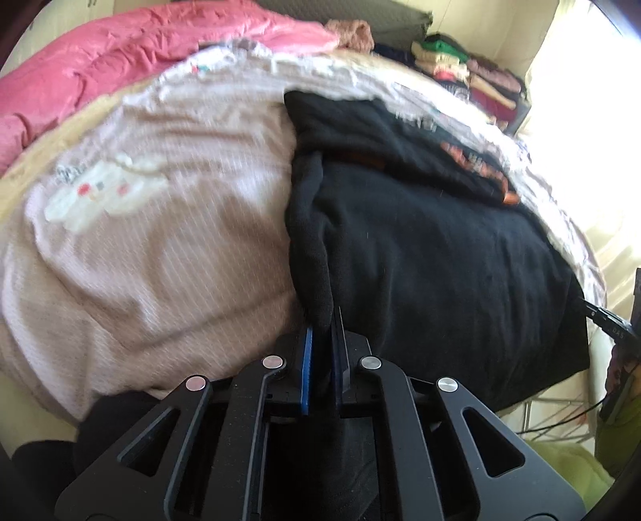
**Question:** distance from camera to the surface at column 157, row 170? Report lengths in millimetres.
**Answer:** Somewhere near 163 millimetres.

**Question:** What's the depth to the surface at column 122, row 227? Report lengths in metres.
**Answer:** It's about 0.121 metres away.

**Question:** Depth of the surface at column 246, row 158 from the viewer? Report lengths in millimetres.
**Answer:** The camera is 191 millimetres from the surface at column 246, row 158.

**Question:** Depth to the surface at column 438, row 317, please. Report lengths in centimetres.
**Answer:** About 15.2 centimetres from the camera.

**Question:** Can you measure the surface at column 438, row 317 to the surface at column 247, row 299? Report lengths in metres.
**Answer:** Around 0.124 metres.

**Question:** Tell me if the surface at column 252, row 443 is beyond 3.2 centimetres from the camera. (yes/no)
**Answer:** yes

